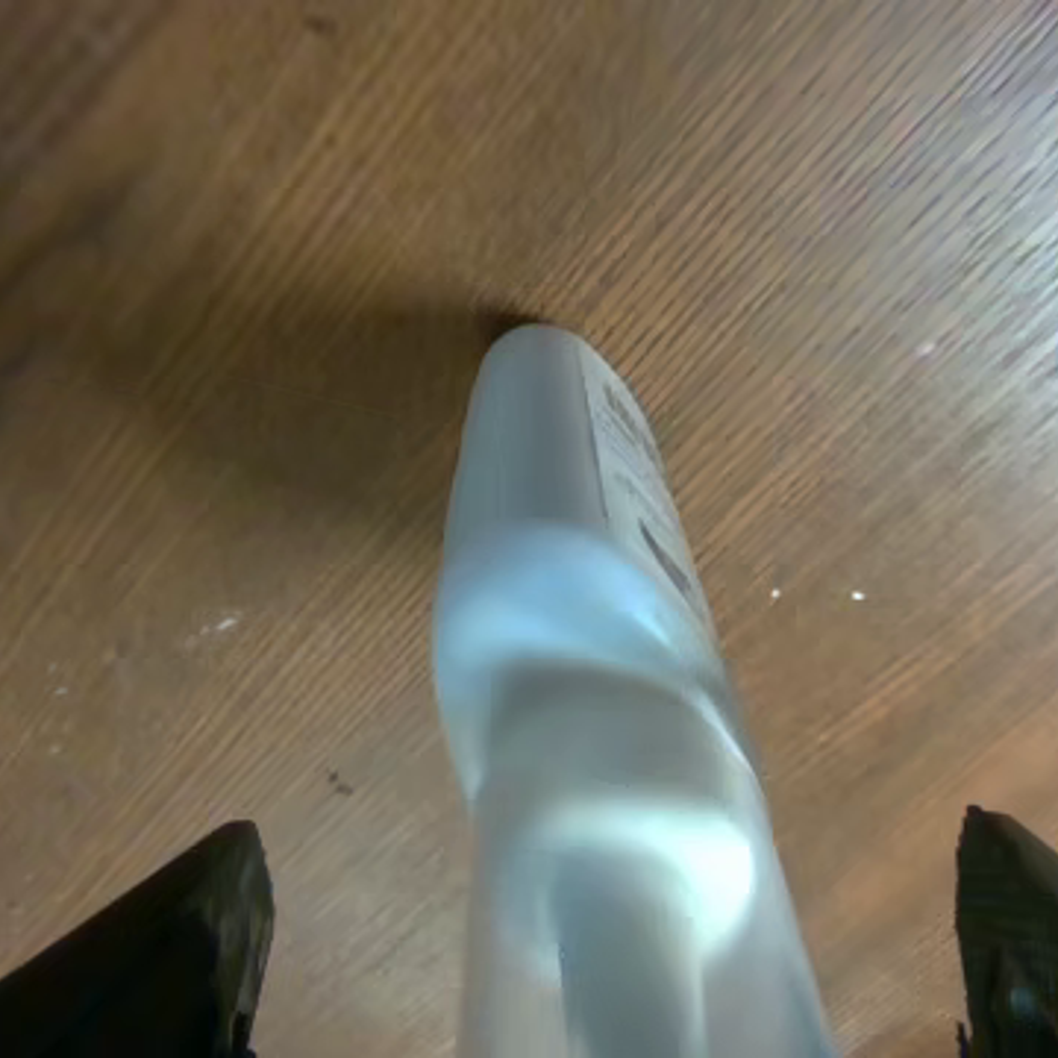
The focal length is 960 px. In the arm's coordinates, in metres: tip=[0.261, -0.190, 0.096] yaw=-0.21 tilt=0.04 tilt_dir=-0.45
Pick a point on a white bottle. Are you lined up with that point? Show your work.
White bottle: pixel (574, 809)
Where the gripper would land: (556, 474)
Offset right in the image ≈ 0.000 m
Offset up in the image ≈ 0.011 m (as if seen from straight overhead; perspective puts the point's pixel below the landing spot)
Image right, in the arm's axes = (cos(yaw), sin(yaw)) = (cos(-0.21), sin(-0.21)) = (0.978, -0.208)
Image up, in the arm's axes = (-sin(yaw), cos(yaw)) = (0.208, 0.978)
Move = offset right × image right + offset up × image up = 0.000 × (0.978, -0.208) + 0.011 × (0.208, 0.978) = (0.002, 0.011) m
Target = tip + move = (0.261, -0.190) + (0.002, 0.011) = (0.263, -0.179) m
Length of the move = √(0.002² + 0.011²) = 0.011 m
Lined up (within 0.02 m)? 0.011 < 0.02, so yes
